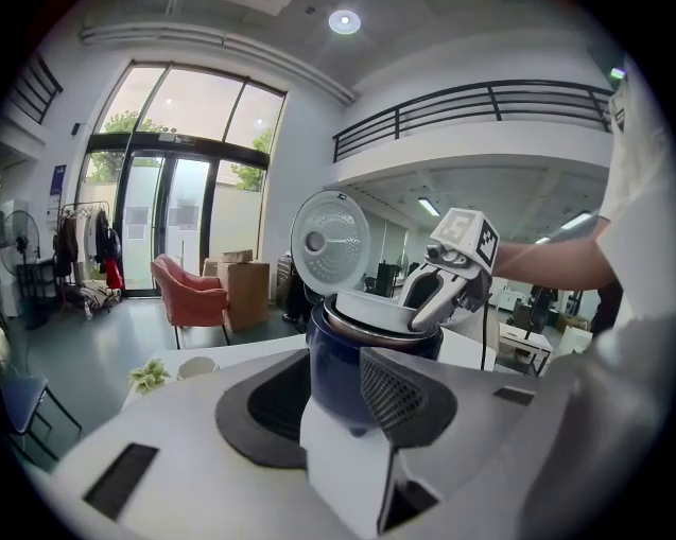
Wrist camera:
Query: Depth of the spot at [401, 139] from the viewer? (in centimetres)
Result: Approximately 186.5 centimetres.
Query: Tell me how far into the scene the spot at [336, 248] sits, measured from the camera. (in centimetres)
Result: It's 41.8 centimetres away.
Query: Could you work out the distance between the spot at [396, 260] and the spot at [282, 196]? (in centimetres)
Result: roughly 462.7 centimetres
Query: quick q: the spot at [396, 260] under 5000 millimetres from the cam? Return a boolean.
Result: false
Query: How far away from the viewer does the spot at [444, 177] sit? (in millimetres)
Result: That's 2358 millimetres.
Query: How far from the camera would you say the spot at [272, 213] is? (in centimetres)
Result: Maybe 271.1 centimetres.
